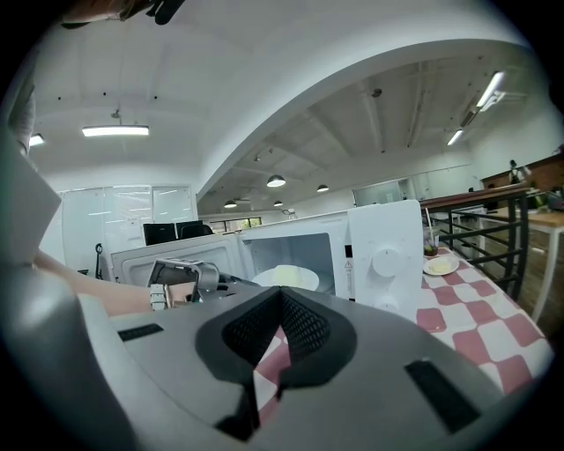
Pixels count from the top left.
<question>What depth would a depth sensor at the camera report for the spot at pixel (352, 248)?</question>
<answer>177 mm</answer>
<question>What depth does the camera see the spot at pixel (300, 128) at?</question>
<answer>3046 mm</answer>
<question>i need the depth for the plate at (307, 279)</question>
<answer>296 mm</answer>
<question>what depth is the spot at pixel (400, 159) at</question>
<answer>3637 mm</answer>
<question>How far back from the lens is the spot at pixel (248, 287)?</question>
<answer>207 mm</answer>
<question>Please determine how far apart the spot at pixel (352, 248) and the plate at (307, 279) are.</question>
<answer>159 mm</answer>
